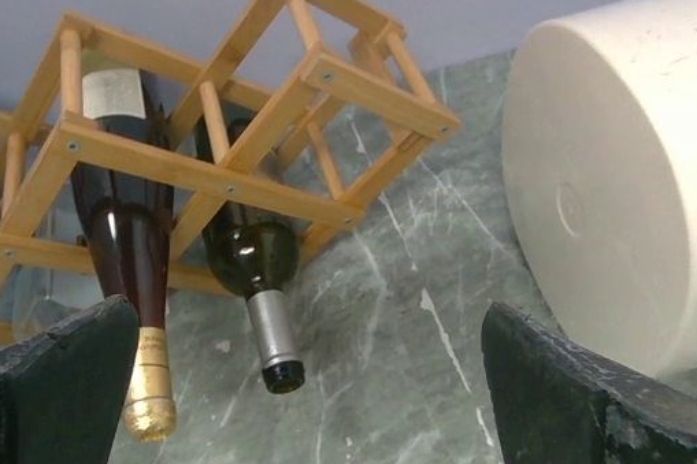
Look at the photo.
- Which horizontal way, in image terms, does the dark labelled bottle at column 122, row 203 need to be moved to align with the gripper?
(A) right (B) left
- A
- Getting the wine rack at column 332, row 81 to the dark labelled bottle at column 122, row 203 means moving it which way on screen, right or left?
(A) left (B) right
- A
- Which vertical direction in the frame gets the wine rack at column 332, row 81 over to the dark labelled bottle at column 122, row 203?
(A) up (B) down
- B
